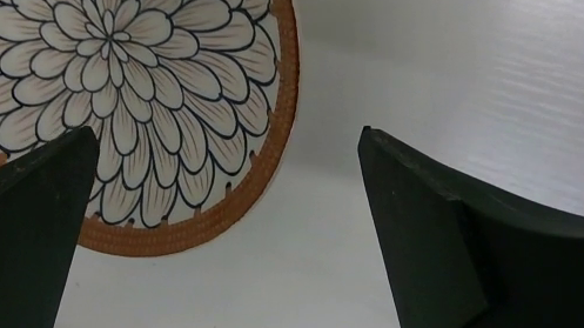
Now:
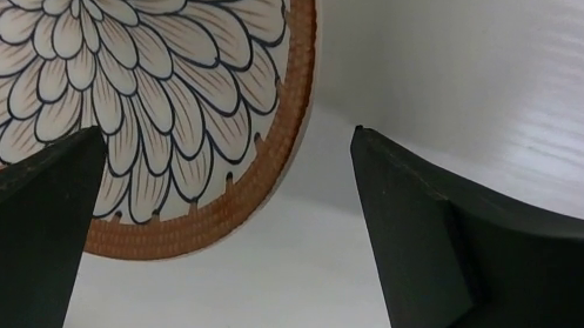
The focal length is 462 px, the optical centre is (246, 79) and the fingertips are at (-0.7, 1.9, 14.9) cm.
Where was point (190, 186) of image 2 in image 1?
[195, 195]
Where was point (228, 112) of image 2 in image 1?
[228, 135]
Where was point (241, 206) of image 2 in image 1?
[238, 207]
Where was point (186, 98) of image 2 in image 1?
[193, 124]
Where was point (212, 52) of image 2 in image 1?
[216, 89]
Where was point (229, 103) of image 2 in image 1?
[229, 128]
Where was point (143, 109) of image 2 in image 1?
[156, 134]
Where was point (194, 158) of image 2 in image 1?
[198, 172]
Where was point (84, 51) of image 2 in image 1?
[108, 85]
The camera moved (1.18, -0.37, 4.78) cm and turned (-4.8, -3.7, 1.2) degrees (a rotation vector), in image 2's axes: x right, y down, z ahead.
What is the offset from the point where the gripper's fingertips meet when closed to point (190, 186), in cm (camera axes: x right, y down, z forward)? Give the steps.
In image 1: (195, 195)
Lens distortion: small
Without the rotation = (195, 195) rotated by (4.8, 3.7, -1.2) degrees = (228, 155)
Disparity in x = 228 - 190 = 38 px
Pixels from centre = 228 - 246 = -18 px
Depth = (focal length * move right - pixels from centre * move ahead) / disparity = (462 * 1.18 - (-18) * 4.78) / 38 = (545.16 - (-86.04)) / 38 = 631.2 / 38 = 16.6 cm
Right of the camera = (x - centre x) * depth / focal length = (190 - 246) * 16.6 / 462 = -2.0 cm
Down from the camera = (y - centre y) * depth / focal length = (186 - 79) * 16.6 / 462 = 3.8 cm
Offset = (right, down, depth) - fingertips = (-2.0, 3.8, 16.6) - (-0.7, 1.9, 14.9) = (-1.3, 1.9, 1.7) cm
If I closed now, would that point be between the fingertips? no
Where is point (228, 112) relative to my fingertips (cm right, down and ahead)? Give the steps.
In image 1: (228, 135)
Lens distortion: small
Without the rotation = (228, 135) rotated by (4.8, 3.7, -1.2) degrees = (259, 96)
Disparity in x = 259 - 228 = 31 px
Pixels from centre = 259 - 246 = 13 px
Depth = (focal length * move right - pixels from centre * move ahead) / disparity = (462 * 1.18 - 13 * 4.78) / 31 = (545.16 - 62.14) / 31 = 483.02 / 31 = 15.6 cm
Right of the camera = (x - centre x) * depth / focal length = (228 - 246) * 15.6 / 462 = -0.6 cm
Down from the camera = (y - centre y) * depth / focal length = (112 - 79) * 15.6 / 462 = 1.1 cm
Offset = (right, down, depth) - fingertips = (-0.6, 1.1, 15.6) - (-0.7, 1.9, 14.9) = (0.1, -0.8, 0.7) cm
If I closed now, would that point be between the fingertips? maybe
